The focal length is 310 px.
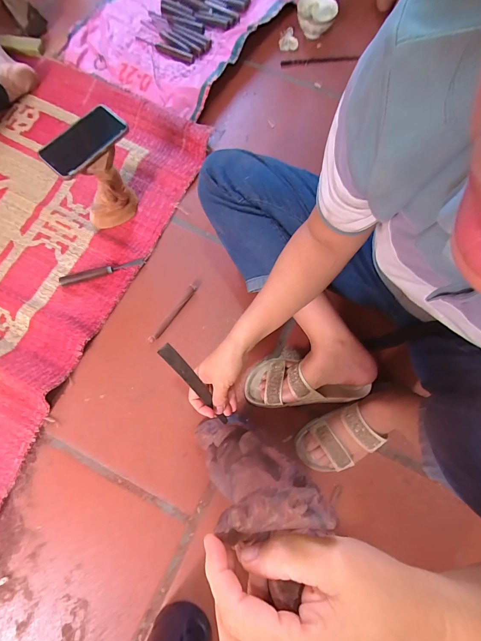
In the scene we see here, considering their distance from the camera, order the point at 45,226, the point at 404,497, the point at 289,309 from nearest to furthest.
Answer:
the point at 289,309
the point at 404,497
the point at 45,226

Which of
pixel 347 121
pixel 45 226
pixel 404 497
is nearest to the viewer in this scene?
pixel 347 121

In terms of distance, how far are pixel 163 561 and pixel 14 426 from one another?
0.366 m

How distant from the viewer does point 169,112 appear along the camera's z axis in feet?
2.432

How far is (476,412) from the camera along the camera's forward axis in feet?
0.855

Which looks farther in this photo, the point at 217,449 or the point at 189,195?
the point at 189,195

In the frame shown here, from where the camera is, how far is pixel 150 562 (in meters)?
0.531

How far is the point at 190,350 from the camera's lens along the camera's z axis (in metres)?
0.628

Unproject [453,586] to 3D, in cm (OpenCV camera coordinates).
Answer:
(12.3, 15.4, 18.1)

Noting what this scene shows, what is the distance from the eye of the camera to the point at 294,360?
614 mm

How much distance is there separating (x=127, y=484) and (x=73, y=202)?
0.614 m

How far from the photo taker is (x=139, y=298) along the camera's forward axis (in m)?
0.641

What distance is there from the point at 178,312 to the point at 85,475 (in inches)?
13.65

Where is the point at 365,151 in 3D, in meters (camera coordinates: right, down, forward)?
(0.093, -0.126, 0.231)

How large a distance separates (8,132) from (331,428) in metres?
0.986

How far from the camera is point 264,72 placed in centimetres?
80.4

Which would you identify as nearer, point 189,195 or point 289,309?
point 289,309

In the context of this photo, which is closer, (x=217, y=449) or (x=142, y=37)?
(x=217, y=449)

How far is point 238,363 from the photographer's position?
443 mm

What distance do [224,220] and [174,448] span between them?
1.374ft

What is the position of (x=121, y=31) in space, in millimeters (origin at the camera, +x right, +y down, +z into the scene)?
(-314, -759, 804)

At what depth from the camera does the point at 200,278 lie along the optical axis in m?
0.667

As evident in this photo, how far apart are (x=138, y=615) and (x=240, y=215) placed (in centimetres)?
67.1
